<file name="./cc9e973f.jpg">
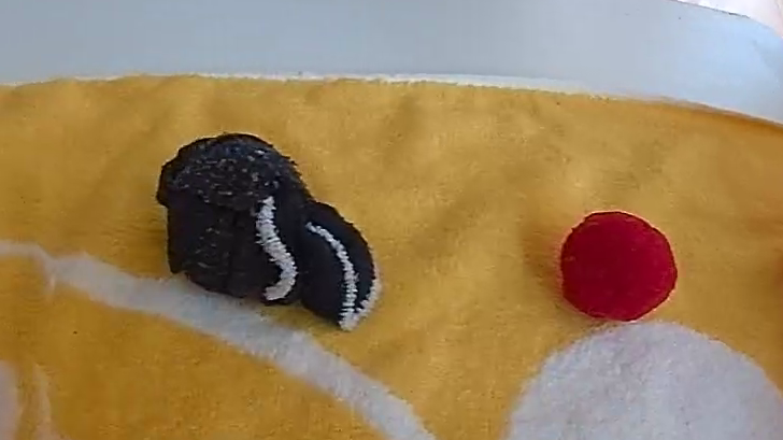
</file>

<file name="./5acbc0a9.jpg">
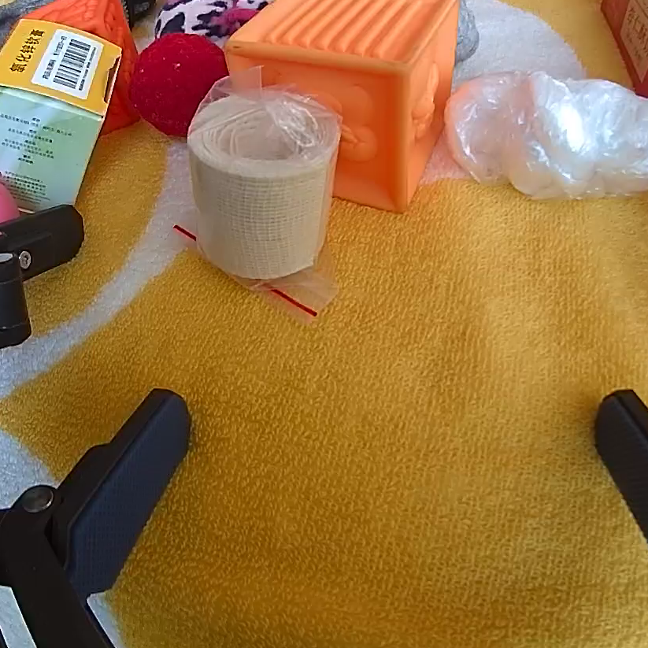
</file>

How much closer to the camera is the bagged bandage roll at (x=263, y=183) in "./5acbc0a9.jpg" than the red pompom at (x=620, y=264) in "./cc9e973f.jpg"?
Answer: 12.3cm
